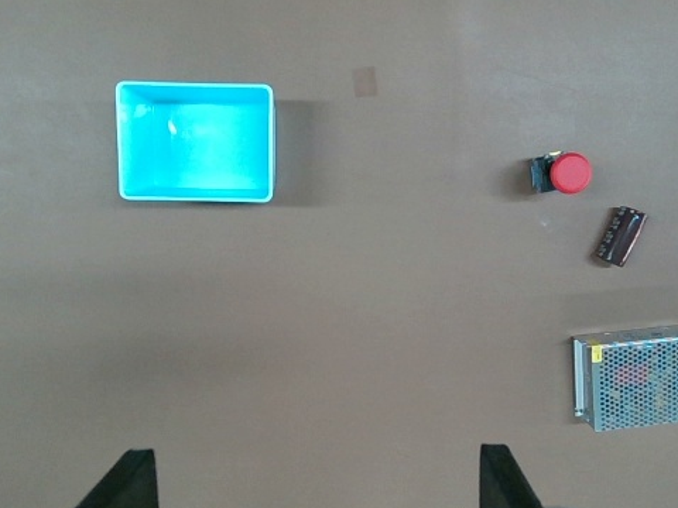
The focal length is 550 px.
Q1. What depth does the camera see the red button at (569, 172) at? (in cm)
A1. About 50.9 cm.

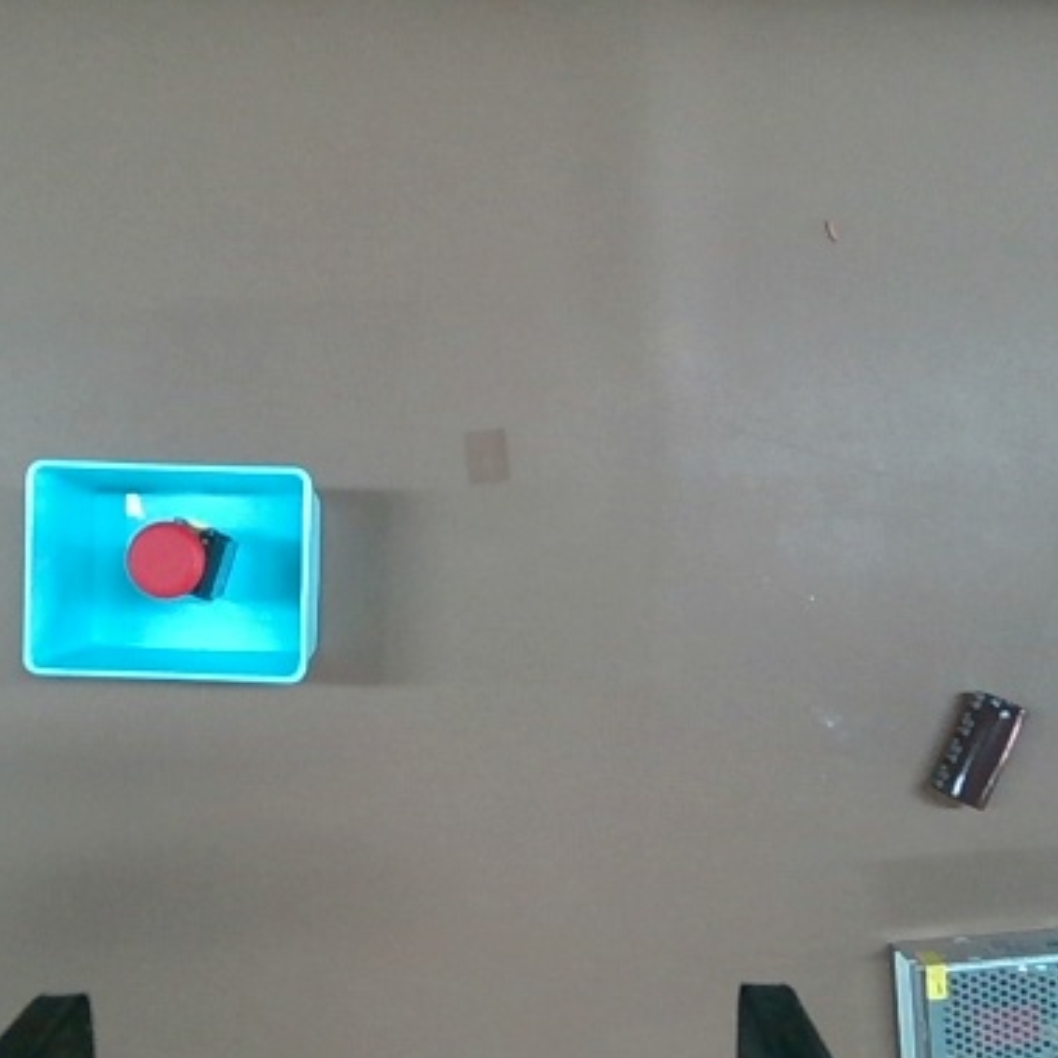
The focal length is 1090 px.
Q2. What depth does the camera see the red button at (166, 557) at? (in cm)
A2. About 53.4 cm.

